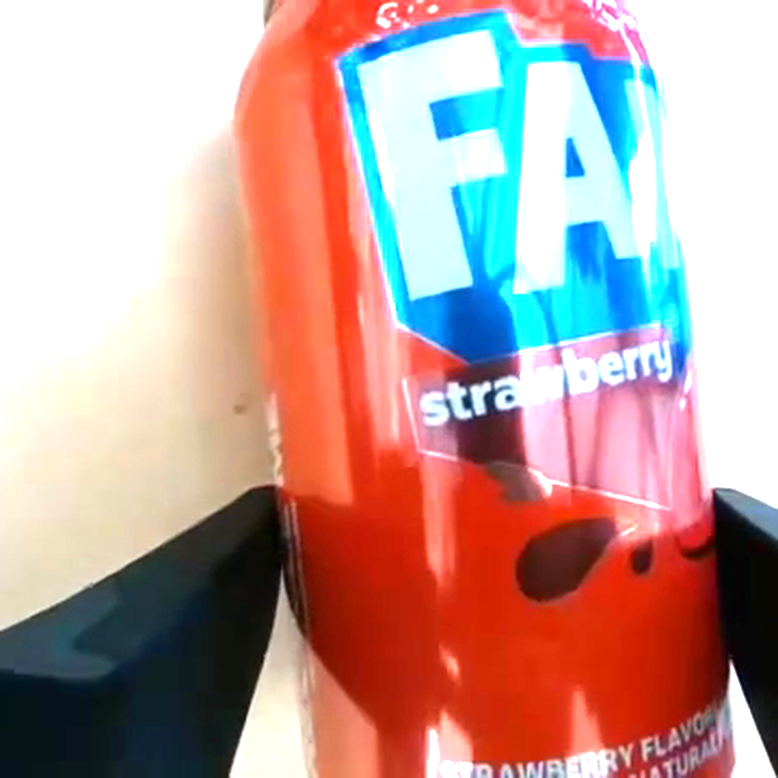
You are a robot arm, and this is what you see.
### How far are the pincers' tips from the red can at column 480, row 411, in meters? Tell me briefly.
0.038 m in a straight line.

